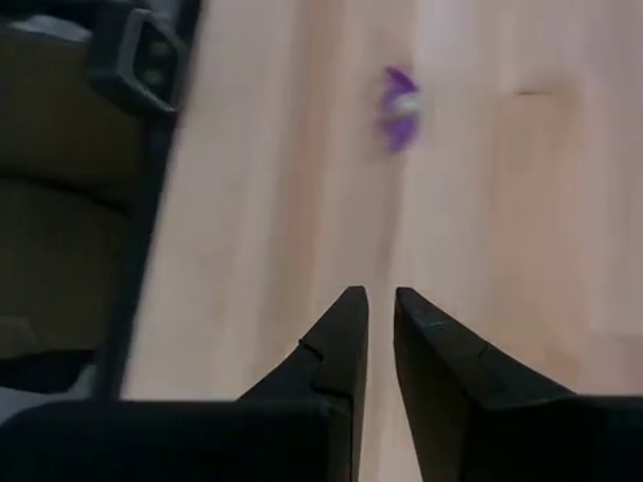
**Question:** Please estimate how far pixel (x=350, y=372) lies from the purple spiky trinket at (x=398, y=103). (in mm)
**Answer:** around 203 mm

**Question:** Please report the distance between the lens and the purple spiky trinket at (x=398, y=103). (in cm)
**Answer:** around 24.0 cm

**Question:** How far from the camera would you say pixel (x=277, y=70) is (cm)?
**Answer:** around 26.4 cm

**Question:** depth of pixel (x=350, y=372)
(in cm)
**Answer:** around 6.5 cm

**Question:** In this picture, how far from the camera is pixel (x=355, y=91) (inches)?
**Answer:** around 9.8 in

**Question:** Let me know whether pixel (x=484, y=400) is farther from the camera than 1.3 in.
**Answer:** yes

